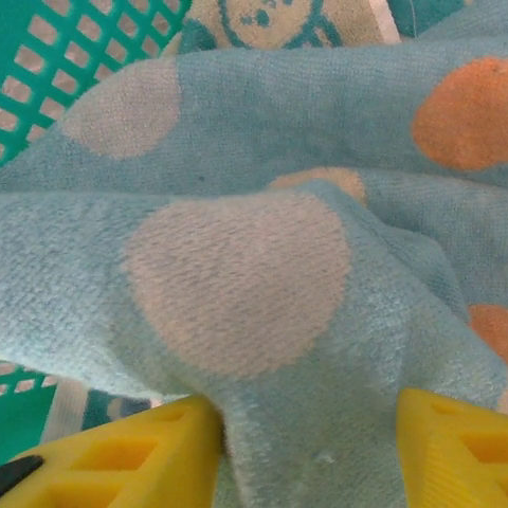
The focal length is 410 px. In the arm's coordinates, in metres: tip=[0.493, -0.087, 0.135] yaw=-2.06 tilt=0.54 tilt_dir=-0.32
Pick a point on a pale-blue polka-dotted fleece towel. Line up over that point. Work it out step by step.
Pale-blue polka-dotted fleece towel: at (292, 235)
Spot straight below the gripper: (308, 410)
Error right in the image ≈ -0.001 m
Error up in the image ≈ 0.038 m
Image right, in the arm's axes = (cos(yaw), sin(yaw)) = (cos(-2.06), sin(-2.06)) = (-0.470, -0.883)
Image up, in the arm's axes = (-sin(yaw), cos(yaw)) = (0.883, -0.470)
Move = error right · image right + error up · image up = -0.001 · (-0.470, -0.883) + 0.038 · (0.883, -0.470) = (0.034, -0.017) m
New position = tip + move = (0.493, -0.087) + (0.034, -0.017) = (0.527, -0.104) m
Distance to move = √(0.034² + (-0.017)²) = 0.038 m
Lined up before moving (within 0.02 m)? 0.038 ≥ 0.02, so no
